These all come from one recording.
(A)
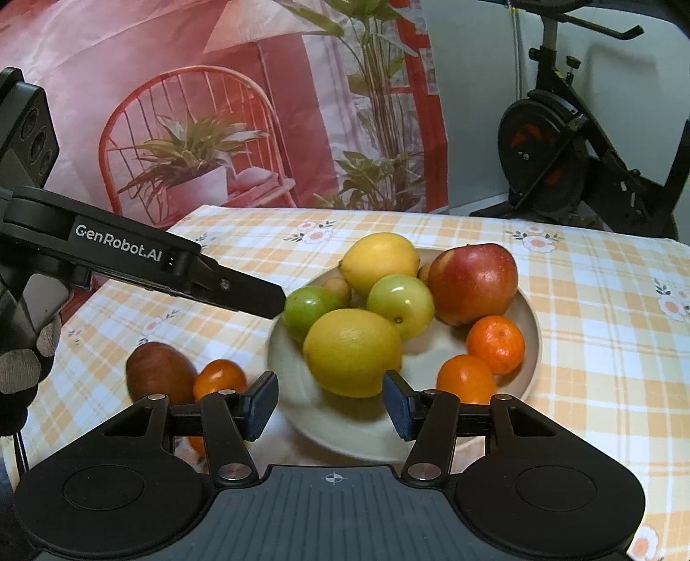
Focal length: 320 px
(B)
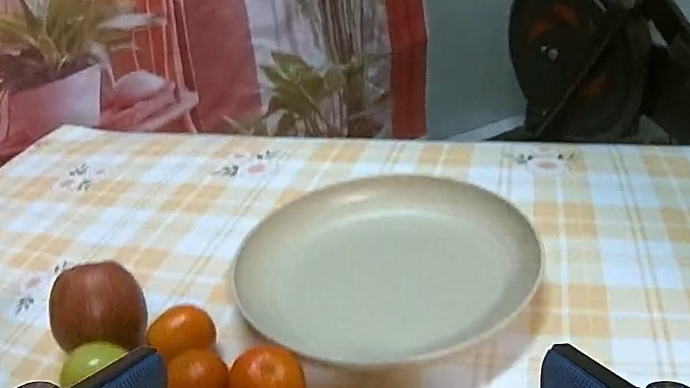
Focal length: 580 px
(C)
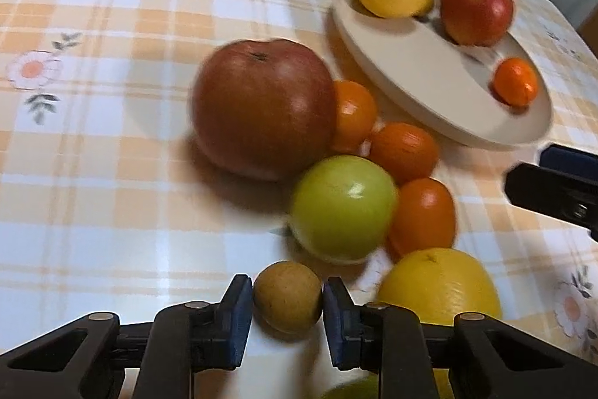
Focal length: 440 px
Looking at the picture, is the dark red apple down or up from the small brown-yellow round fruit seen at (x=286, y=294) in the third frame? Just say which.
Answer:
up
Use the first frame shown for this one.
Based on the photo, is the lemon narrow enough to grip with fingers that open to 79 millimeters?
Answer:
yes
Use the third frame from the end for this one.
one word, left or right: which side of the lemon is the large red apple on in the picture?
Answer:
right
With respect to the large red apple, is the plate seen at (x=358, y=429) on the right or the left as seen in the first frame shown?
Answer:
left
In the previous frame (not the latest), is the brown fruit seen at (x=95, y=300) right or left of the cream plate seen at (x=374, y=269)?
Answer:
left
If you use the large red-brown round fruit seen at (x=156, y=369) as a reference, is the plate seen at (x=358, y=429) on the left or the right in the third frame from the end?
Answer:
right
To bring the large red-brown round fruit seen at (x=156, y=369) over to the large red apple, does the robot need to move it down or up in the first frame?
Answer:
up
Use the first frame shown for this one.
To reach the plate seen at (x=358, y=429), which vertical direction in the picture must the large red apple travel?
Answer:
down
